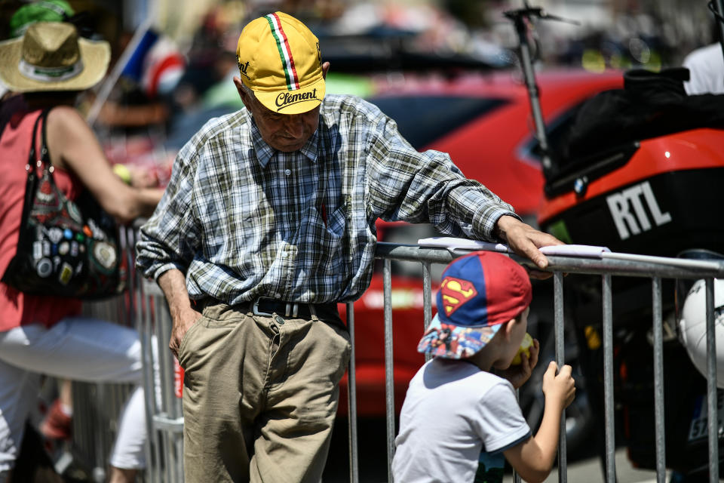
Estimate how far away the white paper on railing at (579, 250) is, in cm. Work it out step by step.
Opposite edges: (539, 249), (609, 252)
True size ≈ 18.2 cm
Size in pixels = √((609 - 539)² + (252 - 249)²) = 70 px
Focal length ≈ 1810 px
Distance from the camera = focal length · true size / size in pixels = 1810 · 18.2 / 70 = 470.6 cm
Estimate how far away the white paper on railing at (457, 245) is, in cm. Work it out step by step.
Opposite edges: (418, 240), (507, 248)
True size ≈ 25.4 cm
Size in pixels = √((507 - 418)² + (248 - 240)²) = 89 px
Distance from the camera = focal length · true size / size in pixels = 1810 · 25.4 / 89 = 516.6 cm
